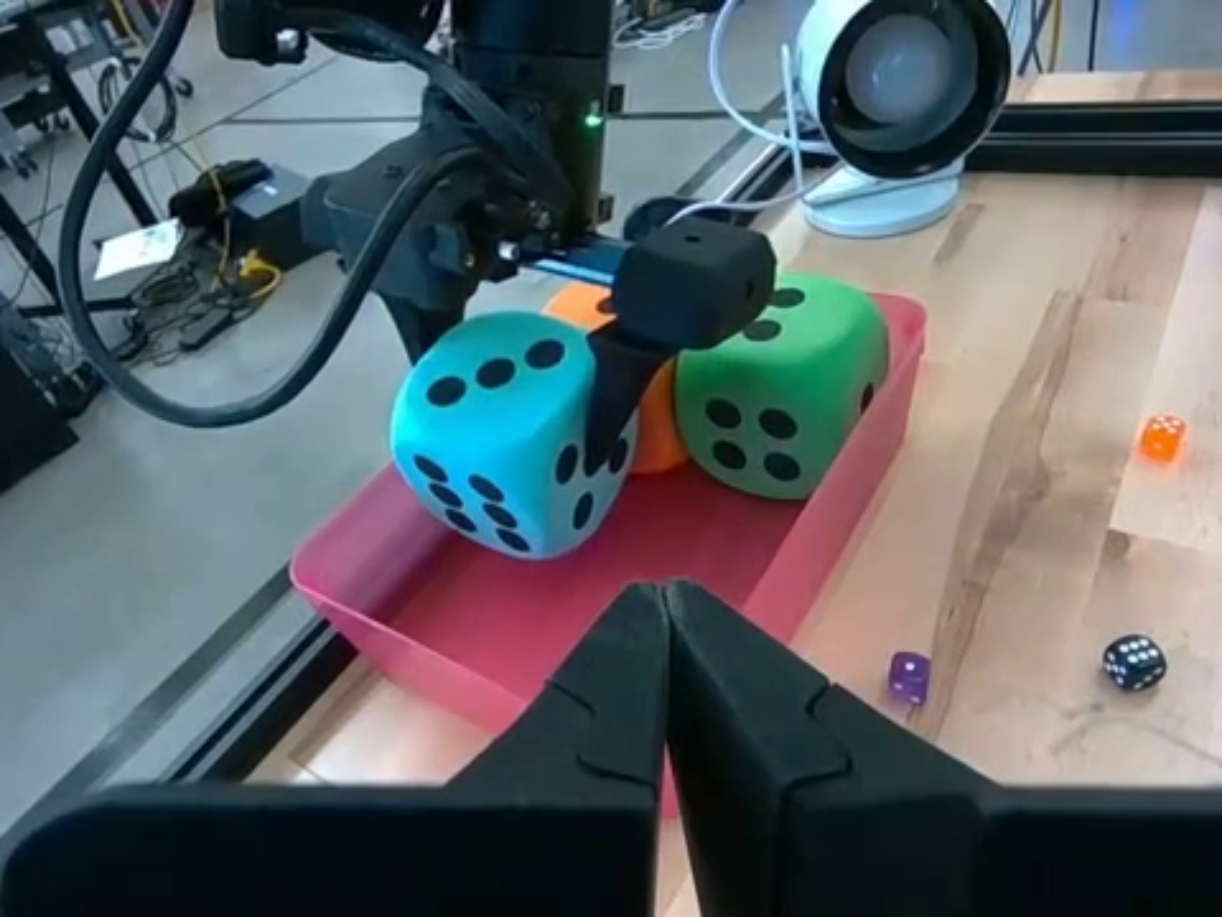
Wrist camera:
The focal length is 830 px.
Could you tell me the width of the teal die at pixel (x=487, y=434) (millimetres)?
Approx. 103 millimetres.
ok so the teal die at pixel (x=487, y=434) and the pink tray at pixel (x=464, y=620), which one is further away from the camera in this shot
The pink tray.
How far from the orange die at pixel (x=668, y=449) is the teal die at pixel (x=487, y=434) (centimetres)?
Approx. 12 centimetres.
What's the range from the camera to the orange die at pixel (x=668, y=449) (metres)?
Approx. 0.40 metres.
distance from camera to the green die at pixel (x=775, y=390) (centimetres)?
Approx. 35 centimetres.
